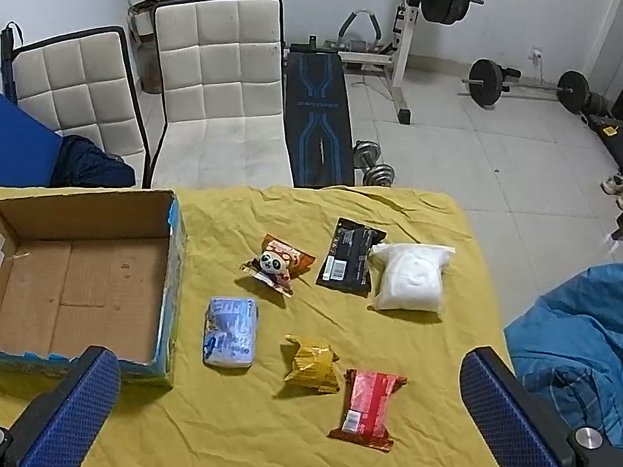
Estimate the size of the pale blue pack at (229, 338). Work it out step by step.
Real size ≈ 10.0 cm
Edges: (227, 369), (233, 297)
Size in the image = √((233 − 227)² + (369 − 297)²) = 72 px
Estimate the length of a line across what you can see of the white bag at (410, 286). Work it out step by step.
Real size ≈ 10.0 cm
Edges: (409, 311), (412, 243)
Size in the image = √((412 − 409)² + (311 − 243)²) = 68 px
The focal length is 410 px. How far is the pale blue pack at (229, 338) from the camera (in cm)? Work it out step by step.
Distance = focal length × real size / size in the image = 410 × 10.0 / 72 = 56.9 cm
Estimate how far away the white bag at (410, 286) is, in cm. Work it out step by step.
Distance = focal length × real size / size in the image = 410 × 10.0 / 68 = 60.3 cm
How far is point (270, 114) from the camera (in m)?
1.336
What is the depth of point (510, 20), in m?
2.009
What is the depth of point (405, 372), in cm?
52.8
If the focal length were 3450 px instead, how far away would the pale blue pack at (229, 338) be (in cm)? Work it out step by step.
Distance = focal length × real size / size in the image = 3450 × 10.0 / 72 = 479.2 cm
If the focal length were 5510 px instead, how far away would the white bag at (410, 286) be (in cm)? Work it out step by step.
Distance = focal length × real size / size in the image = 5510 × 10.0 / 68 = 810.3 cm
